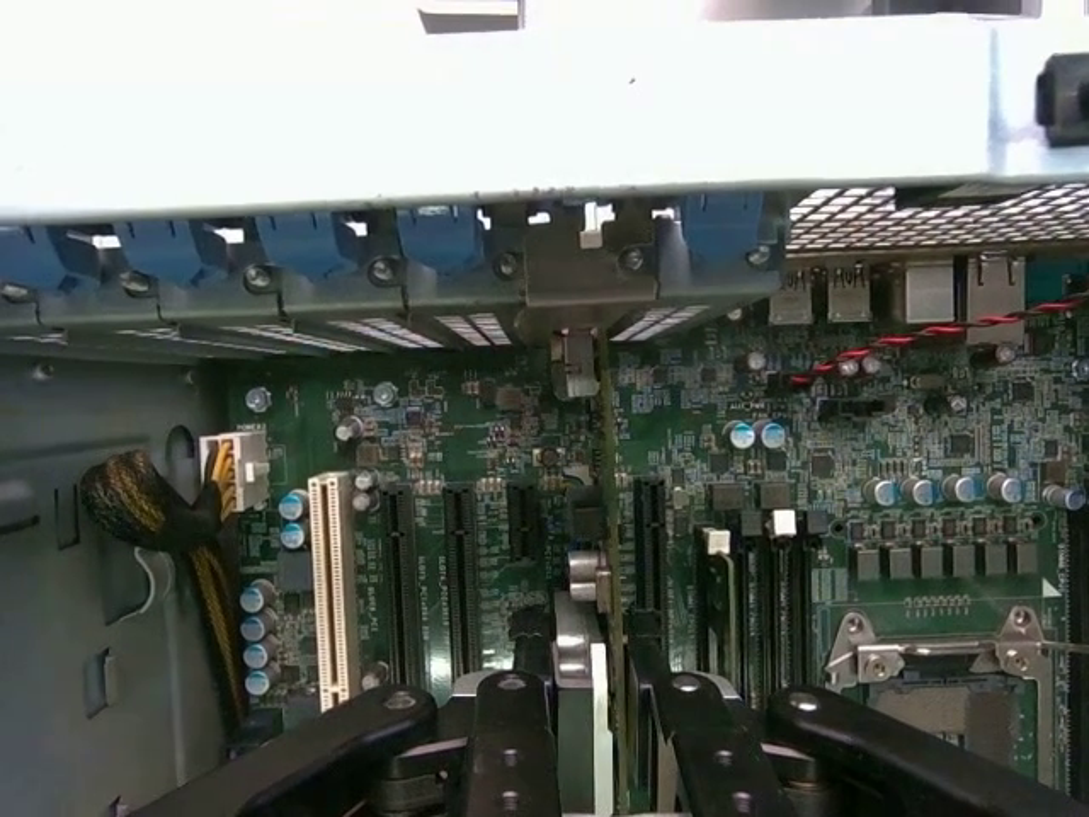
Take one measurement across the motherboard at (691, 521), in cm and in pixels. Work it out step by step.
True span: about 26.4 cm
Edge pixels: (270, 488), (1071, 551)
Span in pixels = sqrt((1071 - 270)^2 + (551 - 488)^2) = 803 px
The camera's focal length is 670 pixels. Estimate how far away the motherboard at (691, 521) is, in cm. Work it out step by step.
Distance from the camera = focal length * true span / span in pixels = 670 * 26.4 / 803 = 22.0 cm
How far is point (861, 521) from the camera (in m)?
0.22
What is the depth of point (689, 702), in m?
0.10
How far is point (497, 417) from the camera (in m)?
0.22
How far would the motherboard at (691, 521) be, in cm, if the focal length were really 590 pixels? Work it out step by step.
Distance from the camera = focal length * true span / span in pixels = 590 * 26.4 / 803 = 19.4 cm
